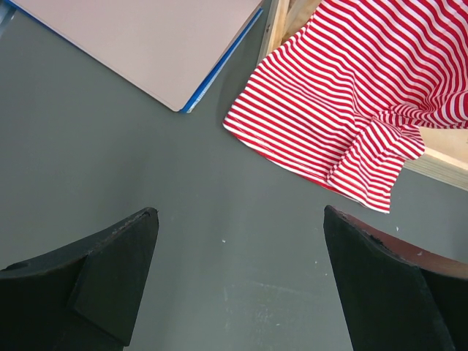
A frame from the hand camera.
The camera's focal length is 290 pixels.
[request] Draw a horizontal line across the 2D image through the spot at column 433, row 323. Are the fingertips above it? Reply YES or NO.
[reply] YES
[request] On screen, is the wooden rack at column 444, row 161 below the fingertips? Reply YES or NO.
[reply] NO
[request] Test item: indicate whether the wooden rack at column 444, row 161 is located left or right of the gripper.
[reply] right
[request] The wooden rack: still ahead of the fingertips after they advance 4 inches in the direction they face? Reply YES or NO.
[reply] YES
